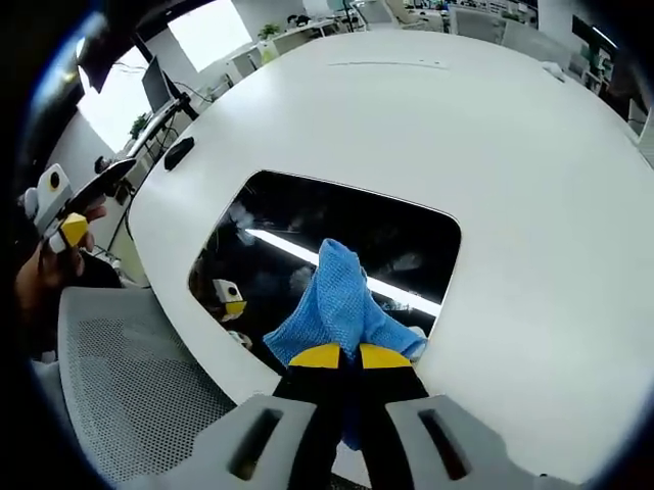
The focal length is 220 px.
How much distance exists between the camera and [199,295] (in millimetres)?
179

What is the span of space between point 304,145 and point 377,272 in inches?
7.12

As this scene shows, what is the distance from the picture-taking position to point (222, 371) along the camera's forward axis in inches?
5.63

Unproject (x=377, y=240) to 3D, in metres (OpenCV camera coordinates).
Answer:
(0.029, -0.005, 0.153)

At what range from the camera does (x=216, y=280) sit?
180 mm

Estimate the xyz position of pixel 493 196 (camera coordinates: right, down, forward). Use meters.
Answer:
(0.134, -0.044, 0.146)

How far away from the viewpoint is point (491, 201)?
14.4 centimetres

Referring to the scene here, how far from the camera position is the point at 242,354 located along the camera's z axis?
0.145m

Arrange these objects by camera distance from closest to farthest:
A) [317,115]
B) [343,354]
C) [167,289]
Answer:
1. [343,354]
2. [167,289]
3. [317,115]

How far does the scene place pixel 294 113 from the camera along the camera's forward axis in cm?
28.6

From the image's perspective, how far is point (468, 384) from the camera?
0.097 meters

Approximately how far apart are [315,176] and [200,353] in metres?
0.210

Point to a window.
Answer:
(208,29)

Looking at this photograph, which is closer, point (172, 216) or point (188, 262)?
point (188, 262)

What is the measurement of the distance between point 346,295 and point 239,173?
0.763 feet

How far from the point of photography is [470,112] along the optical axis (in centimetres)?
19.8

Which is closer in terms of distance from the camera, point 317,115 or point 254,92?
point 317,115

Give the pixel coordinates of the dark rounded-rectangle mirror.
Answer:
(376, 237)

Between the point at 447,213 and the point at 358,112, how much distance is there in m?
0.189
